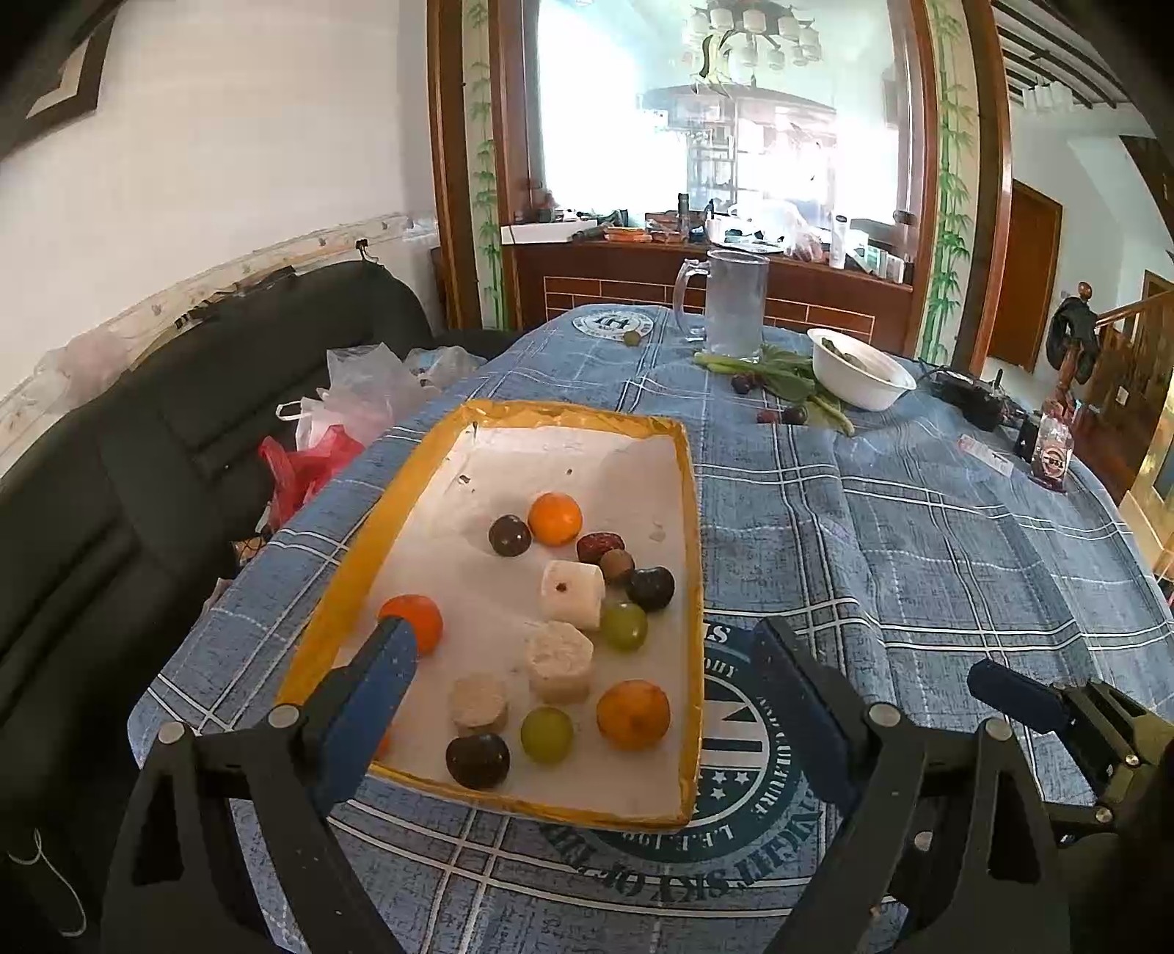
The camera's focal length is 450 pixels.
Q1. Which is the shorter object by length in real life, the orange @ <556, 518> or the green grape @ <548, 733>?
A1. green grape

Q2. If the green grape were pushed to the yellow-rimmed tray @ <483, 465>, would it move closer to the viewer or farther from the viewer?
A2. farther

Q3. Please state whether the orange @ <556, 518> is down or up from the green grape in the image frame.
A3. up

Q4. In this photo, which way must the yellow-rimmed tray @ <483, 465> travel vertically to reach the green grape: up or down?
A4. down

